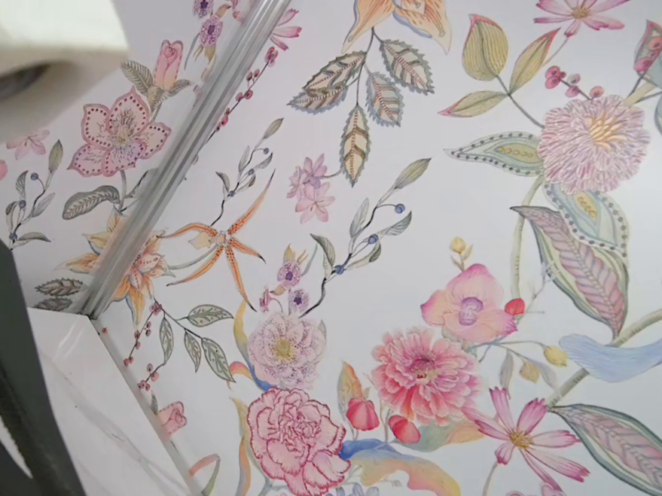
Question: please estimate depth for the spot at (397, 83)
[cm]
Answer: 75.3 cm

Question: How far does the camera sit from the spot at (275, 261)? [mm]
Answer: 775 mm

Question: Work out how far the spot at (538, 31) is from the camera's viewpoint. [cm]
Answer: 69.3 cm

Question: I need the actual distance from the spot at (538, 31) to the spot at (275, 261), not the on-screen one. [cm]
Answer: 39.9 cm

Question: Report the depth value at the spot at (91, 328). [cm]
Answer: 83.1 cm

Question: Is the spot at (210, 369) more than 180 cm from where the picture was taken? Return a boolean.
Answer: false

